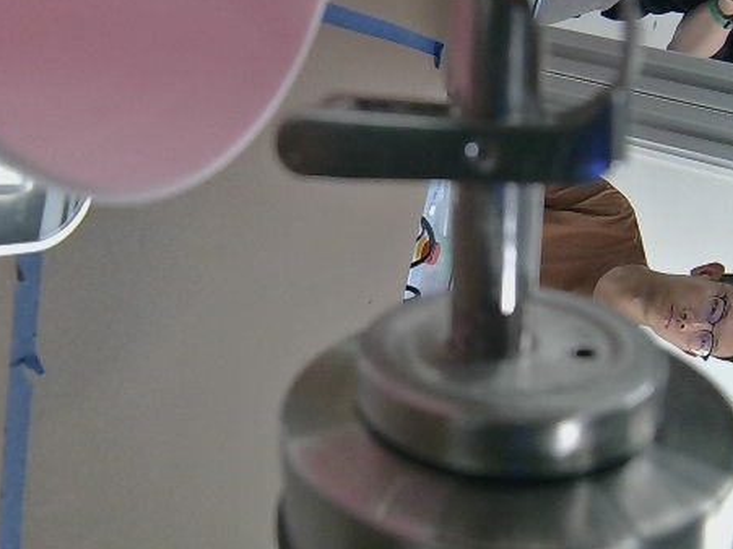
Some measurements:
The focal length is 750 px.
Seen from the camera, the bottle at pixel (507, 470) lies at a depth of 12.2 cm.
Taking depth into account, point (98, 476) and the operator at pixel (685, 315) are 138.8 cm apart.
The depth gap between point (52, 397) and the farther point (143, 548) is 8.9 cm.
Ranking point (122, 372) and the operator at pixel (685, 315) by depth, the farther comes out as the operator at pixel (685, 315).
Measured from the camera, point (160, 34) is 10.7 cm away.
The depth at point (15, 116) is 9.1 cm.
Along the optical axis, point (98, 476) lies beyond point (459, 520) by 18.8 cm.
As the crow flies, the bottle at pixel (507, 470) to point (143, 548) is 28.1 cm.
